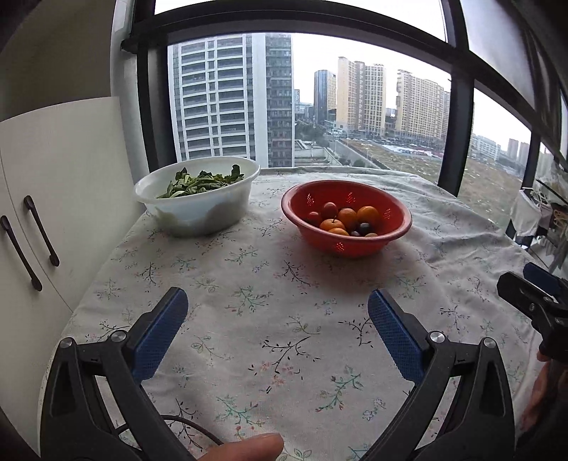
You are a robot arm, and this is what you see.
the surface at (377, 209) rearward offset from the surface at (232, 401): 21.8 centimeters
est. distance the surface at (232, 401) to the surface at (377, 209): 34.8 centimeters
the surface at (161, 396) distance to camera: 13.0 centimeters
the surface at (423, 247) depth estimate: 30.1 centimeters
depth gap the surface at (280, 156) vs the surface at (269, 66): 17.9 centimeters
